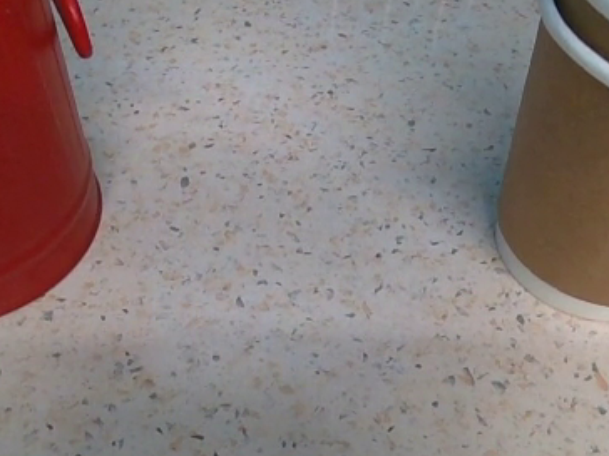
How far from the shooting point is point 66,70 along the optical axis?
0.189 metres

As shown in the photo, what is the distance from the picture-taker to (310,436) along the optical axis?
7.07 inches

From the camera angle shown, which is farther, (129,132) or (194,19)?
(194,19)

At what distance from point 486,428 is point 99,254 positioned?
13.4cm

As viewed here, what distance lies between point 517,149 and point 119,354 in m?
0.134

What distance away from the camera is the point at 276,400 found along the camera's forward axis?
18.6 cm

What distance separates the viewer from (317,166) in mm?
249

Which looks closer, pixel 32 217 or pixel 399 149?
pixel 32 217

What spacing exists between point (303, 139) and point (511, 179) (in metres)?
0.087

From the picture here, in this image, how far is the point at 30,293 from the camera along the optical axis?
7.92 inches

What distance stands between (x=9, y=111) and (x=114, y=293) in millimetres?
69

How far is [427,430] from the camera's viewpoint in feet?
0.600

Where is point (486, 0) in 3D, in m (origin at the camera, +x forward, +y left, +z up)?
(0.332, -0.091, 0.114)

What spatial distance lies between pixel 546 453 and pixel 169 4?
257mm

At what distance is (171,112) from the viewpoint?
10.46 inches

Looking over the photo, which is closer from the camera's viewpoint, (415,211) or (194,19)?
(415,211)

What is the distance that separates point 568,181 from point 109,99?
7.19 inches

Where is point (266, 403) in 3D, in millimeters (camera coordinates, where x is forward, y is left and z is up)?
(186, 11, -51)

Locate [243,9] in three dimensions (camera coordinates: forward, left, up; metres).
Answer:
(0.317, 0.030, 0.105)

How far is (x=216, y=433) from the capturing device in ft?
0.587

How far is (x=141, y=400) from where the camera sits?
18.4 cm

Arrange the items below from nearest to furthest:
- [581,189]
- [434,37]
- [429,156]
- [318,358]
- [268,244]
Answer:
[581,189]
[318,358]
[268,244]
[429,156]
[434,37]

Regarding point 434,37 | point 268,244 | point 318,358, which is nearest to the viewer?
point 318,358
